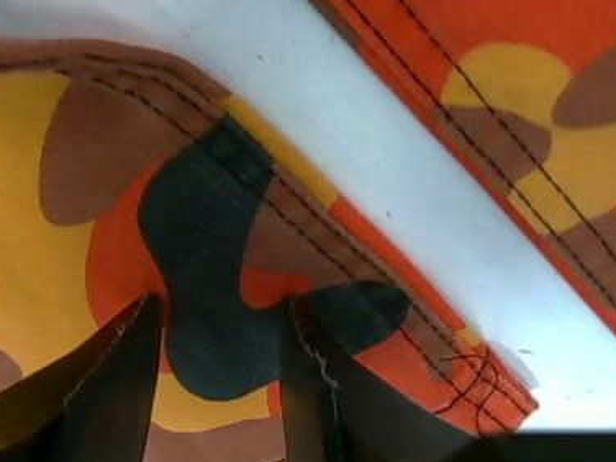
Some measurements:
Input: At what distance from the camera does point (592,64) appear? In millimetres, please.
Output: It's 112 millimetres away.
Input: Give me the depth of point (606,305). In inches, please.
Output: Its depth is about 5.9 inches.
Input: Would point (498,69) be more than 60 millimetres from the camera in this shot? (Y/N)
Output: Y.
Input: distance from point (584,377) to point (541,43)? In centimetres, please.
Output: Just about 9.3 centimetres.
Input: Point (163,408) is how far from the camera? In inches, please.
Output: I'd estimate 6.5 inches.
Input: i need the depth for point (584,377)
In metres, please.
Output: The camera is 0.165 metres from point (584,377).
